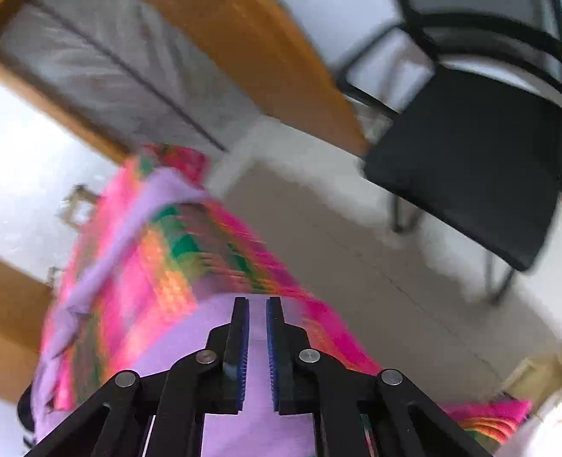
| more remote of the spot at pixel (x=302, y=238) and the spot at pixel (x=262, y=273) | The spot at pixel (x=302, y=238) |
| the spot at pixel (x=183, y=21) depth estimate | 100 cm |
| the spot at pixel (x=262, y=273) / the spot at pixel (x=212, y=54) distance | 149 cm |
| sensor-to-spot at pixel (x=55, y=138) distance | 94 cm |
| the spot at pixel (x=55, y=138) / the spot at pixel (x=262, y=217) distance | 121 cm |
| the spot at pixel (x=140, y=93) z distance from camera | 131 cm |
